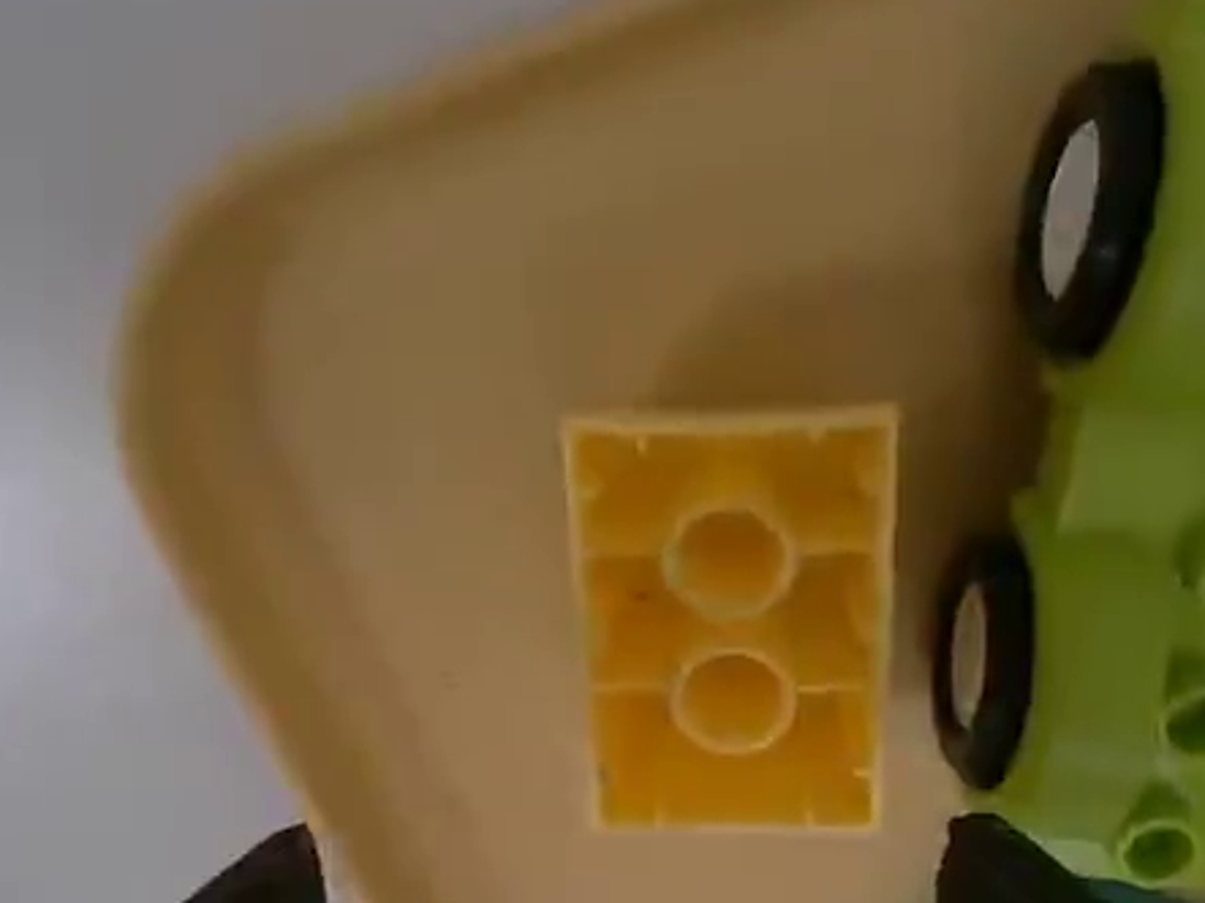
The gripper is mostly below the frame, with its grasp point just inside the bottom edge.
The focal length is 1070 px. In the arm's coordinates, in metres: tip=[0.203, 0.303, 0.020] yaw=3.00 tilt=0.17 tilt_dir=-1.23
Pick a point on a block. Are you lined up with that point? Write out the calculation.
Block: at (733, 531)
Spot straight below the gripper: (652, 755)
Error right in the image ≈ 0.008 m
Error up in the image ≈ 0.025 m
Image right, in the arm's axes = (cos(yaw), sin(yaw)) = (cos(3.00), sin(3.00)) = (-0.990, 0.141)
Image up, in the arm's axes = (-sin(yaw), cos(yaw)) = (-0.141, -0.990)
Move = error right × image right + error up × image up = 0.008 × (-0.990, 0.141) + 0.025 × (-0.141, -0.990) = (-0.011, -0.024) m
New position = tip + move = (0.203, 0.303) + (-0.011, -0.024) = (0.192, 0.279) m
Length of the move = √((-0.011)² + (-0.024)²) = 0.026 m
Lined up (within 0.02 m)? 0.026 ≥ 0.02, so no
